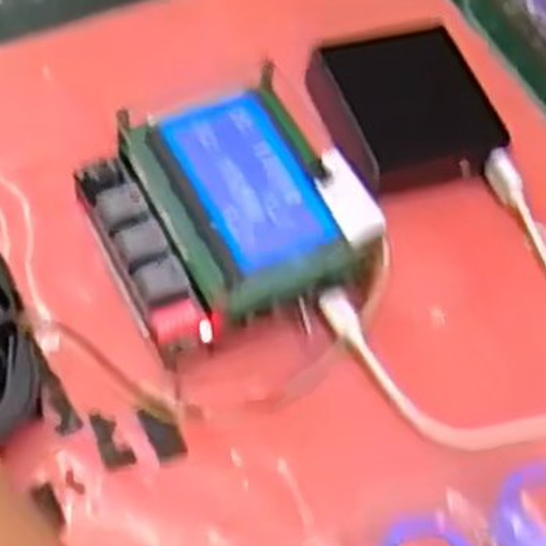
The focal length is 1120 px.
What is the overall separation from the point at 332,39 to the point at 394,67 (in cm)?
3.4

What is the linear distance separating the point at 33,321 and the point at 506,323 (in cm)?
18.8

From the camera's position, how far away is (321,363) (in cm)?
44.0

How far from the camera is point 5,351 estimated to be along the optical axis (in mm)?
414

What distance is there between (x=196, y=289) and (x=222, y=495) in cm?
7.5

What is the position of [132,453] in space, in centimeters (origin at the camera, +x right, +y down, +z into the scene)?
(-5.2, 6.6, 41.9)

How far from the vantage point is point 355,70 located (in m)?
0.496

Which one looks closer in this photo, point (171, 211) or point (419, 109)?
point (171, 211)

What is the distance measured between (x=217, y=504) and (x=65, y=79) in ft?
0.702

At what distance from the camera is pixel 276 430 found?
43.1 centimetres

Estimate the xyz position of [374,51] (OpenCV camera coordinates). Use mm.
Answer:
(46, -100, 503)

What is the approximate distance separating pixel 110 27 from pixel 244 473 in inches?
8.97

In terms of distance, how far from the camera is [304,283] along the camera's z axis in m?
0.418

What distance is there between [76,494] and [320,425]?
0.094m

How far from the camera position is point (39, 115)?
1.654 feet

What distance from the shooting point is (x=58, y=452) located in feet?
1.367

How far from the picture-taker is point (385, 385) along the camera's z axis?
43.6cm

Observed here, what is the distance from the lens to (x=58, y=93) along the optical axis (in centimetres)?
50.9

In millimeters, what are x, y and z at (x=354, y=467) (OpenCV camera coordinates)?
(30, 71, 426)

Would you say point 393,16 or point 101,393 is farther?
point 393,16
